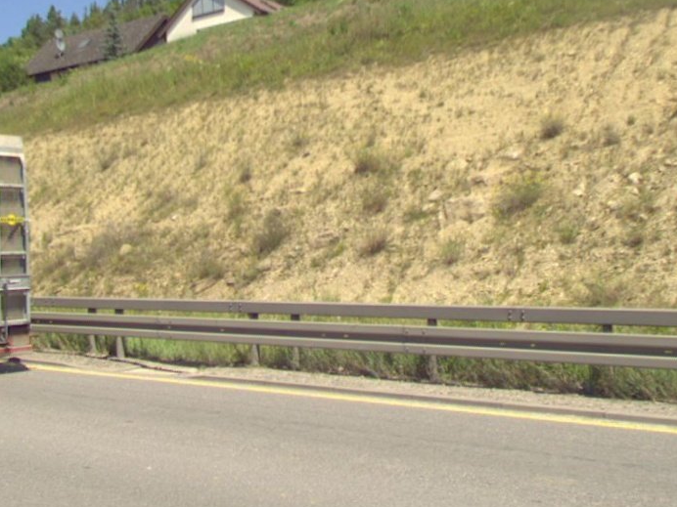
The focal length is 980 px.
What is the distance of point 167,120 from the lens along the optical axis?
29.4 meters

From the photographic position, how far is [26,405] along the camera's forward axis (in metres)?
10.1

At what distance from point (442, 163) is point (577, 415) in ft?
36.6

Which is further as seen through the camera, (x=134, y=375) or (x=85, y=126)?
(x=85, y=126)

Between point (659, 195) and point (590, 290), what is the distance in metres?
2.50

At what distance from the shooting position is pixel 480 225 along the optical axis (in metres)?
17.3

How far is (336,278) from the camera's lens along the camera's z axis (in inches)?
686

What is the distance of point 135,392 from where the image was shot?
11065 millimetres

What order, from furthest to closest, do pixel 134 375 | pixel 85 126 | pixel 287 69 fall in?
1. pixel 85 126
2. pixel 287 69
3. pixel 134 375

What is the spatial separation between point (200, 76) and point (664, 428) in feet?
82.6

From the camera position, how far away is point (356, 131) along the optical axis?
2273cm

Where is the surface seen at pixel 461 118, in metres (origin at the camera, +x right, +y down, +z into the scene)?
(2.58, -2.80, 21.17)

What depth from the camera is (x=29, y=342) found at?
1195 cm

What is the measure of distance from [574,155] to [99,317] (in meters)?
9.07

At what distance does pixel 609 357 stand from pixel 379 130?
1330 cm

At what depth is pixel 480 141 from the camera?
19.8m

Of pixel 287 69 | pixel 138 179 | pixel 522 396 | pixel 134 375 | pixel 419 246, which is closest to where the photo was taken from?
pixel 522 396

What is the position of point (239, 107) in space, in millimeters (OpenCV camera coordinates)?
(-2833, -4018, 27618)

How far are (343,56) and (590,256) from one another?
551 inches

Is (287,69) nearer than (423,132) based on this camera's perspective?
No

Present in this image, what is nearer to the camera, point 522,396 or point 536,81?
point 522,396

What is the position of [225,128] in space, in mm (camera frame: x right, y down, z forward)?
(-3102, -3304, 26406)

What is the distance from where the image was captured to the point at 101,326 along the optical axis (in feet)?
45.9
